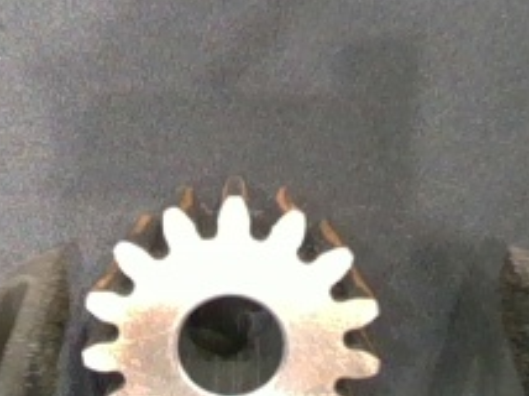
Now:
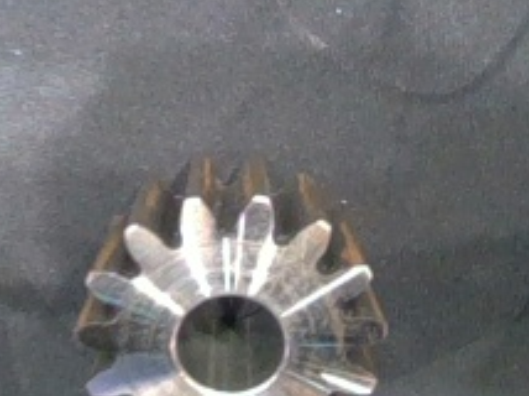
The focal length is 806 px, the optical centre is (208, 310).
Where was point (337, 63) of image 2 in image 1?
out of view
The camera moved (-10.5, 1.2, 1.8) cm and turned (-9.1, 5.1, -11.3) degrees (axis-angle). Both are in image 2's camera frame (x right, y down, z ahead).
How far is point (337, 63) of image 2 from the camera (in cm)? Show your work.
Same point in image 1: out of view, so can't triangulate
Depth by eye ≈ 11.8 cm
